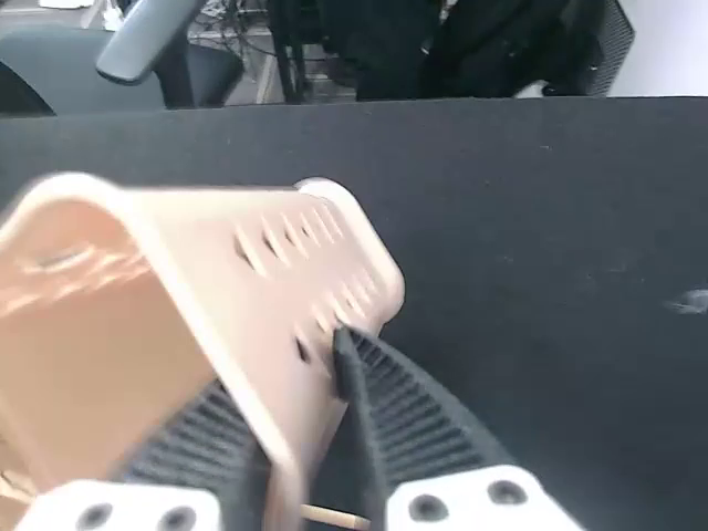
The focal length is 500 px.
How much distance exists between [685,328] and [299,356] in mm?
251

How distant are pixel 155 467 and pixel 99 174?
0.34 metres

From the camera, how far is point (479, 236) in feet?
1.05

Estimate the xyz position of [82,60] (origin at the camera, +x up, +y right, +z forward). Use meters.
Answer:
(0.275, -0.366, 0.697)

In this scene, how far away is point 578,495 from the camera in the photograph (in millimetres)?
239

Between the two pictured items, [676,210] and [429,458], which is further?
[676,210]

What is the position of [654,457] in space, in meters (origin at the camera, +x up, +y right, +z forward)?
(-0.096, 0.149, 0.245)

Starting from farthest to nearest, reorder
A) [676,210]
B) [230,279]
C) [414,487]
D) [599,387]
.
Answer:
[676,210] > [599,387] > [230,279] > [414,487]

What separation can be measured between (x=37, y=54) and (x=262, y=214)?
0.75 meters

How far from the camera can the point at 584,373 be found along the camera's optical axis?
269mm

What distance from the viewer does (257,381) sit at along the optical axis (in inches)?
3.96

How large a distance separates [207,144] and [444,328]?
0.23 metres

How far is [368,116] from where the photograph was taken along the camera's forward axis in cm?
38.9

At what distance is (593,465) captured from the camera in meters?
0.24

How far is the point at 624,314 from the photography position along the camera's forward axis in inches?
11.23

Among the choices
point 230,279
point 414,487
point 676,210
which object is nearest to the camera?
point 414,487

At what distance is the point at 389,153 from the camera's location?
0.36 meters

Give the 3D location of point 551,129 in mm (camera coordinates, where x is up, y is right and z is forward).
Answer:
(94, 148, 367)

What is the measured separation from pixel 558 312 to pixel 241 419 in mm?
238

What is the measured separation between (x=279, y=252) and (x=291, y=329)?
29 millimetres

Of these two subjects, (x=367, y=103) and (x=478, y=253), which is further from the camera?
(x=367, y=103)

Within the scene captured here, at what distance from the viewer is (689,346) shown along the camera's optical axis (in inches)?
10.74

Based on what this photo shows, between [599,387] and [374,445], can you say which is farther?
[599,387]
